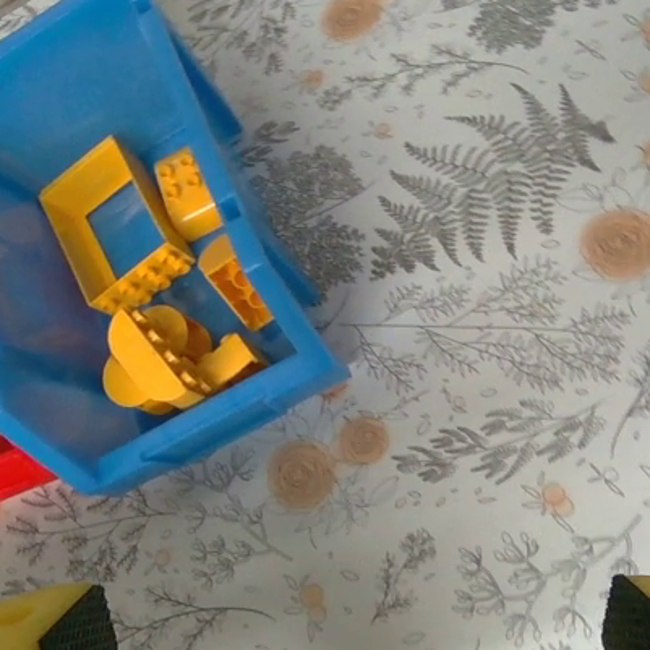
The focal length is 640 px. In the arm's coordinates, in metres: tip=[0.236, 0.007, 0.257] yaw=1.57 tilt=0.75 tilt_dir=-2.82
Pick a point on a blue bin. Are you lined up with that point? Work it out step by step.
Blue bin: at (98, 68)
Spot straight below the gripper: (489, 557)
Offset right in the image ≈ -0.199 m
Offset up in the image ≈ 0.280 m
Image right, in the arm's axes = (cos(yaw), sin(yaw)) = (cos(1.57), sin(1.57)) = (0.001, 1.000)
Image up, in the arm's axes = (-sin(yaw), cos(yaw)) = (-1.000, 0.001)
Move = offset right × image right + offset up × image up = -0.199 × (0.001, 1.000) + 0.280 × (-1.000, 0.001) = (-0.280, -0.199) m
Target = tip + move = (0.236, 0.007) + (-0.280, -0.199) = (-0.044, -0.192) m
Distance to move = √((-0.280)² + (-0.199)²) = 0.344 m
Lined up (within 0.02 m)? 0.344 ≥ 0.02, so no
